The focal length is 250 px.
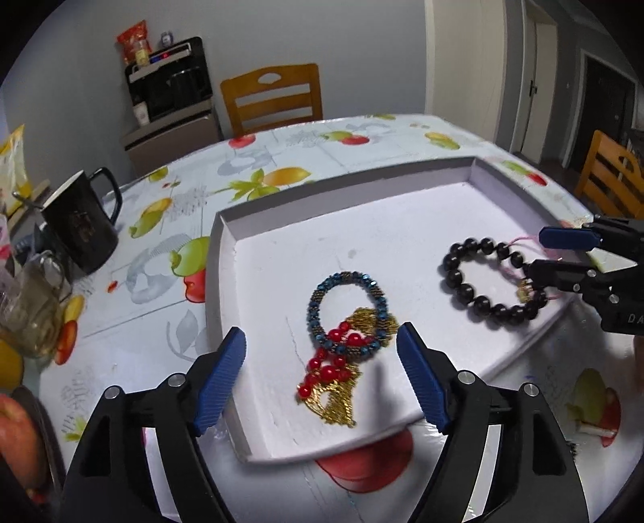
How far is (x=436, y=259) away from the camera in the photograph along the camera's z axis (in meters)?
0.183

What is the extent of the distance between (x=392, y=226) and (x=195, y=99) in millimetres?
1089

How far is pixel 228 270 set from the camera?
0.597 feet

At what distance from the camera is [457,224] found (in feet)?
0.682

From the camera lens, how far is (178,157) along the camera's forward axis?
77.8 centimetres

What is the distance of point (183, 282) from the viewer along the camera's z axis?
0.194m

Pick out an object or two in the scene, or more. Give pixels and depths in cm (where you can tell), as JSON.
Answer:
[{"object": "black mug", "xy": [80, 233]}, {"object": "blue bead bracelet", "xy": [346, 314]}, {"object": "shallow white tray", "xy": [362, 193], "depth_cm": 22.8}, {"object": "counter", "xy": [282, 161], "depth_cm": 33.5}]

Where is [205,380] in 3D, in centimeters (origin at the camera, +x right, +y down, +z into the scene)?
(-4.1, 4.0, 7.4)

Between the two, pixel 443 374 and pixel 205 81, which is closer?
pixel 443 374

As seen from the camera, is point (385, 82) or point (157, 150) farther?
point (385, 82)

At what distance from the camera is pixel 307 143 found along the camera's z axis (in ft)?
1.233

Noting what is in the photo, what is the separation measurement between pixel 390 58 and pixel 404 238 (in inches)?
57.18

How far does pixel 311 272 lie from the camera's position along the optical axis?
0.612 feet

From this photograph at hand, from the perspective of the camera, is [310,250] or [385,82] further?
[385,82]

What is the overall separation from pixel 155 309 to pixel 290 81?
104.7 centimetres

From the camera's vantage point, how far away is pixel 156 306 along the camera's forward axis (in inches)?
7.02

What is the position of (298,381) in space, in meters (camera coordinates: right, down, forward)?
(-0.014, 0.066, 0.132)

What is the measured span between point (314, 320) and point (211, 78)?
1275mm
